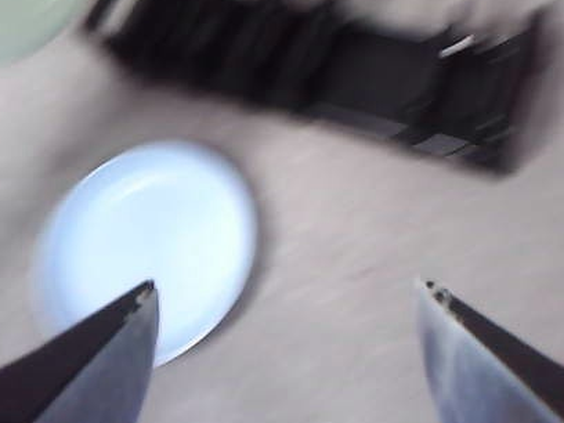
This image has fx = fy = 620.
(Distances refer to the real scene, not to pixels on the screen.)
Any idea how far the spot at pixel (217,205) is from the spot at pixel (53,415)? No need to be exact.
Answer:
They're about 47 centimeters apart.
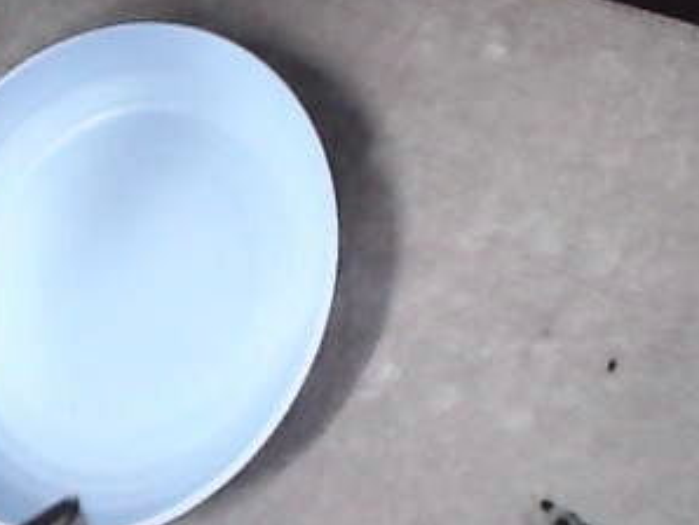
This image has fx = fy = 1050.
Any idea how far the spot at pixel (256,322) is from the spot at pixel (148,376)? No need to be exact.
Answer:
They're about 5 centimeters apart.
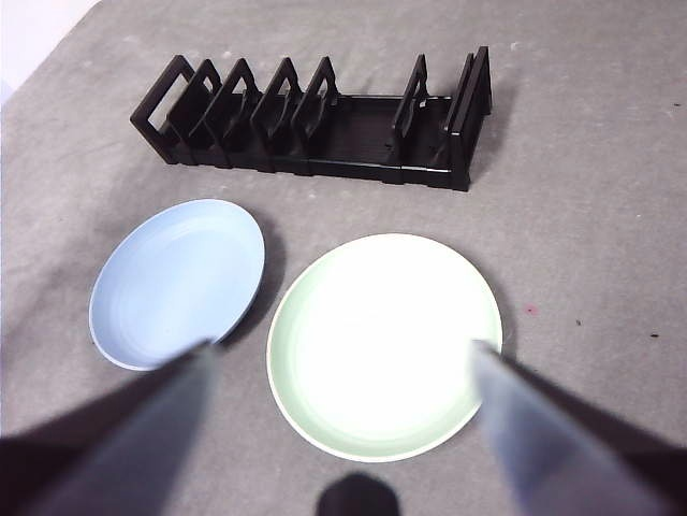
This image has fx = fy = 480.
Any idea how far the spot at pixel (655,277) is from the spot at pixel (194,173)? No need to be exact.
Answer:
They're about 52 centimeters apart.
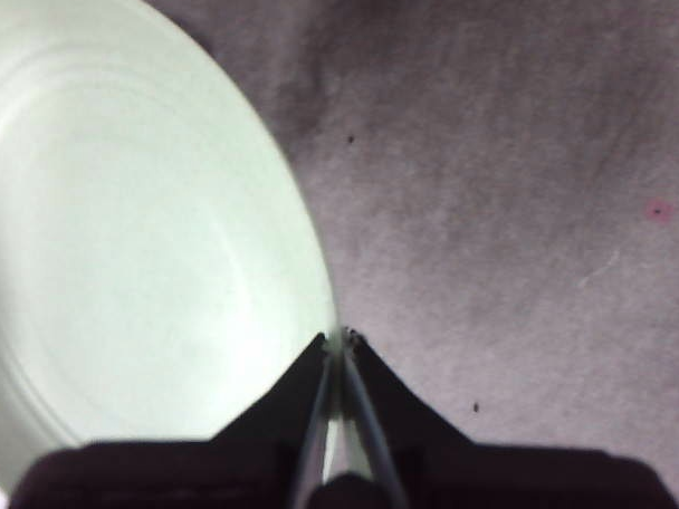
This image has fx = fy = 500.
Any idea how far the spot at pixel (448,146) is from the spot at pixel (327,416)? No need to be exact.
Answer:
They're about 19 centimeters apart.
